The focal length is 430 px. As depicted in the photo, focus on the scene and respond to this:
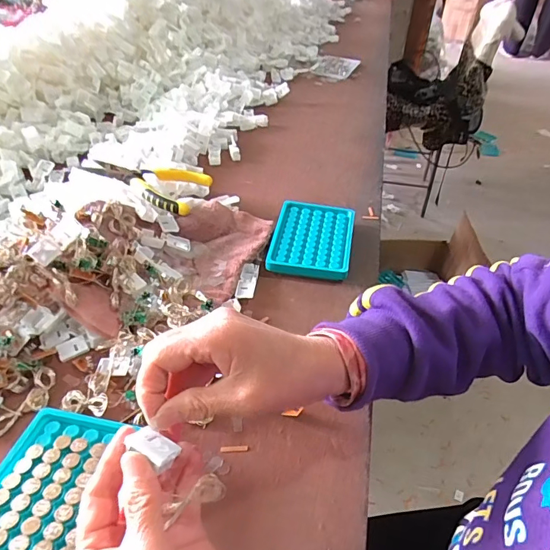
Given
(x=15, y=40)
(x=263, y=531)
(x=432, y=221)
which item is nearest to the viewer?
(x=263, y=531)

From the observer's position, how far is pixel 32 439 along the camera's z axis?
0.321 meters

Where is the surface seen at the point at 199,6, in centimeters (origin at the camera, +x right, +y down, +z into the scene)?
(-15.9, -56.7, 104.5)

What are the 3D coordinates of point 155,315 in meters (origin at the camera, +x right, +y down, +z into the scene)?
(-0.117, 0.044, 0.437)

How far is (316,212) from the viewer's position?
0.590 m

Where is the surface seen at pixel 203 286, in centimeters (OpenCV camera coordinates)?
(-7.8, 1.7, 48.6)

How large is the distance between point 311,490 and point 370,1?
176.2cm

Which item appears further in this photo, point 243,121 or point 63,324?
point 243,121

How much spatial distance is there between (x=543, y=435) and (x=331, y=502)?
158 millimetres

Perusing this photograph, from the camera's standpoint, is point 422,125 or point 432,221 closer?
point 422,125

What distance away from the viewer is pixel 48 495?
282mm

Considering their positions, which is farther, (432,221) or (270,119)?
(432,221)

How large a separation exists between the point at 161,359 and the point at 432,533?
0.444 metres

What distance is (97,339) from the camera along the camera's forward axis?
42.4cm

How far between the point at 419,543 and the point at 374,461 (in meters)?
0.630

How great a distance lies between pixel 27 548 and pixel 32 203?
47.4 cm

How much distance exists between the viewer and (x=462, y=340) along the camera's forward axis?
315mm

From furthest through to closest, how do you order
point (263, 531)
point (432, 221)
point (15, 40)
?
point (432, 221)
point (15, 40)
point (263, 531)

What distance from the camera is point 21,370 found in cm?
39.8

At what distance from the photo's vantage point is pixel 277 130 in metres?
0.847

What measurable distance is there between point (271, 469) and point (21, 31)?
864 mm

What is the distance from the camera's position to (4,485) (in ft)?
0.946

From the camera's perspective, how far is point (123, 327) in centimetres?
41.6
